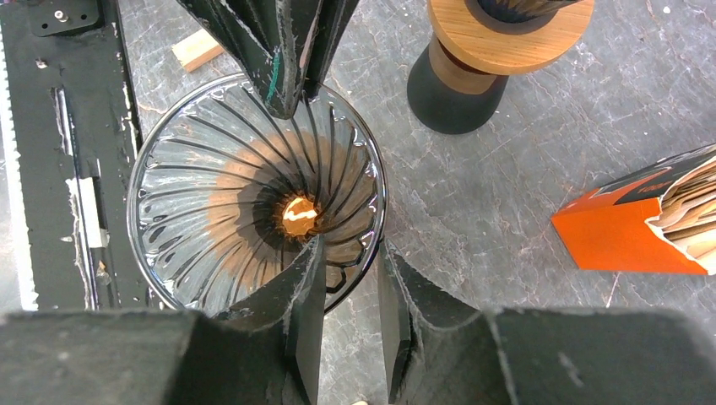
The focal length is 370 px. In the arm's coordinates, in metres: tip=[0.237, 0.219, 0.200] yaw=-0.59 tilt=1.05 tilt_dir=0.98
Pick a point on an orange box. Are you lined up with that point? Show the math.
Orange box: at (612, 240)
Spot straight below the gripper: (352, 245)
Gap right in the picture ≈ 0.190 m
Gap up in the picture ≈ 0.008 m
Picture right, in the arm's axes = (cos(yaw), sin(yaw)) = (cos(-0.59), sin(-0.59)) = (0.831, -0.556)
Picture up, in the arm's axes = (-sin(yaw), cos(yaw)) = (0.556, 0.831)
Move = gap right × picture right + gap up × picture up = 0.190 × (0.831, -0.556) + 0.008 × (0.556, 0.831) = (0.162, -0.099) m
Goal = tip + move = (0.237, 0.219) + (0.162, -0.099) = (0.399, 0.120) m
Distance to move = √(0.162² + (-0.099)²) = 0.190 m
Lined up (within 0.02 m)? 0.190 ≥ 0.02, so no
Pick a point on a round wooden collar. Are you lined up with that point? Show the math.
Round wooden collar: at (501, 48)
Spot straight below the gripper: (352, 245)
Gap right in the picture ≈ 0.087 m
Gap up in the picture ≈ 0.117 m
Picture right, in the arm's axes = (cos(yaw), sin(yaw)) = (cos(-0.59), sin(-0.59)) = (0.831, -0.556)
Picture up, in the arm's axes = (-sin(yaw), cos(yaw)) = (0.556, 0.831)
Move = gap right × picture right + gap up × picture up = 0.087 × (0.831, -0.556) + 0.117 × (0.556, 0.831) = (0.137, 0.049) m
Goal = tip + move = (0.237, 0.219) + (0.137, 0.049) = (0.374, 0.268) m
Distance to move = √(0.137² + 0.049²) = 0.145 m
Lined up (within 0.02 m)? 0.145 ≥ 0.02, so no
